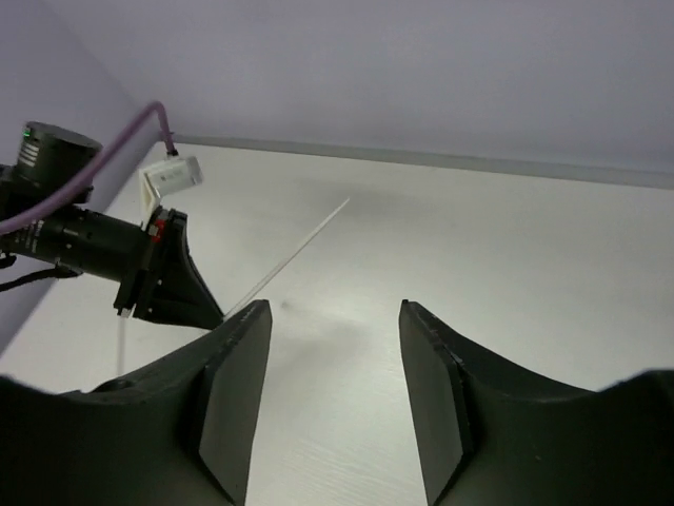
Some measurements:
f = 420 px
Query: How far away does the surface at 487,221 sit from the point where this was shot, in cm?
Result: 51.5 cm
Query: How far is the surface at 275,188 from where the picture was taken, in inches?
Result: 26.8 in
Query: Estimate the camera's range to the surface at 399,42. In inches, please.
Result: 19.0 in
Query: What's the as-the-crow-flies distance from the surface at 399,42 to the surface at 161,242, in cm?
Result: 35.0 cm
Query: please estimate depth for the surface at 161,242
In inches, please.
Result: 14.3 in
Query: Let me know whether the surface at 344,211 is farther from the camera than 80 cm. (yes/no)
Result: No
